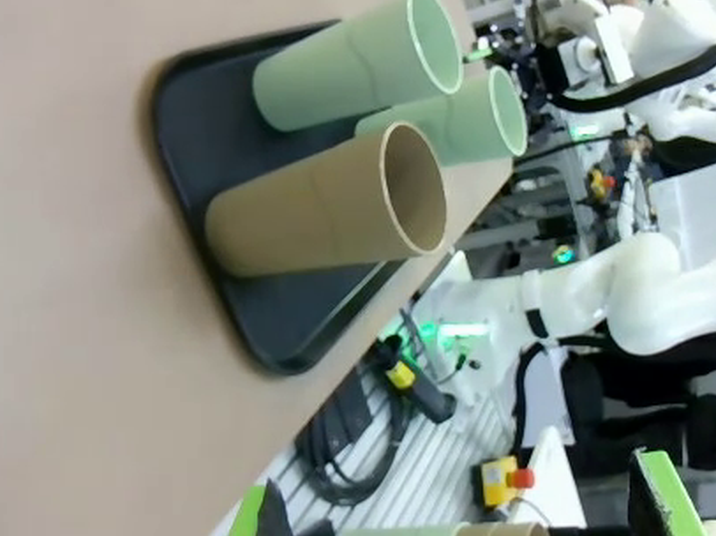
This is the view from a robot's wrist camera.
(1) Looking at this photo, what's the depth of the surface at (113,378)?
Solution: 363 mm
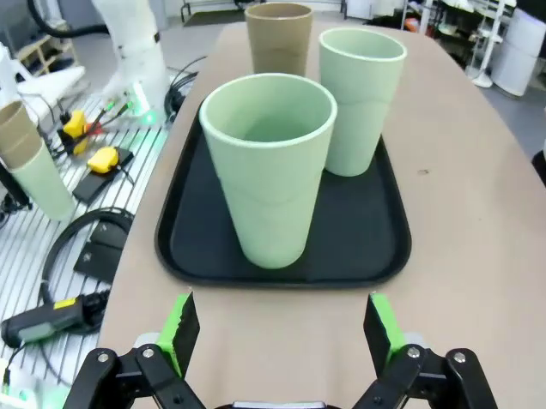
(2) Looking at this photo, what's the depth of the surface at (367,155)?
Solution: 319 mm
